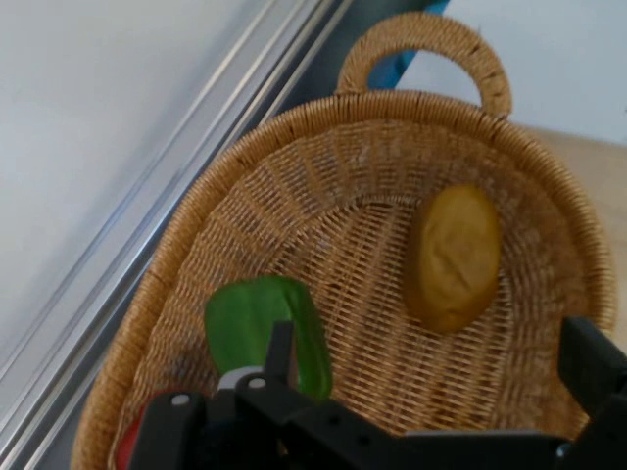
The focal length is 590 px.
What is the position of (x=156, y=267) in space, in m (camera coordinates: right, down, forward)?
(-0.100, 0.021, 0.378)

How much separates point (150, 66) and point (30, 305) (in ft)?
0.767

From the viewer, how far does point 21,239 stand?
46.9 centimetres

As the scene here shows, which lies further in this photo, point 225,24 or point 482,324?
point 225,24

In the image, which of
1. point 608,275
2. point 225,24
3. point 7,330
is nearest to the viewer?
point 608,275

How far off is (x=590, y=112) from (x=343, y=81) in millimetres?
197

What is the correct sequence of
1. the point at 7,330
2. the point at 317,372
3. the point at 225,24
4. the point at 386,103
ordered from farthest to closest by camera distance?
1. the point at 225,24
2. the point at 7,330
3. the point at 386,103
4. the point at 317,372

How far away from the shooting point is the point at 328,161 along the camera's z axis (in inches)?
16.78

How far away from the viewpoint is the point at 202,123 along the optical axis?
546 millimetres

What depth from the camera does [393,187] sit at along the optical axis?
0.428 m

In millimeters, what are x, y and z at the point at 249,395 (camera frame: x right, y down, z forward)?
(-14, 34, 125)

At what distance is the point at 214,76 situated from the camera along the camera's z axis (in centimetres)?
57.4

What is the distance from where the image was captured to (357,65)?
1.228ft

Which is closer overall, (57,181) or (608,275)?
(608,275)

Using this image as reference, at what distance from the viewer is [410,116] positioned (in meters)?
0.391

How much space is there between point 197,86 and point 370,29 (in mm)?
251

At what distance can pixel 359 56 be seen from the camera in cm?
37.1

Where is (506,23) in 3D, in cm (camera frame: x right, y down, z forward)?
(16.0, -17.6, 50.0)

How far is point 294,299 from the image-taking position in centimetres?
35.3

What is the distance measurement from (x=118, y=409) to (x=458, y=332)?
0.699 ft

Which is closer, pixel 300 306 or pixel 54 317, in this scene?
pixel 300 306

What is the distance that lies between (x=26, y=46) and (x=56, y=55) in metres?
0.024

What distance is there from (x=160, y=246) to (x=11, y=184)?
154 mm
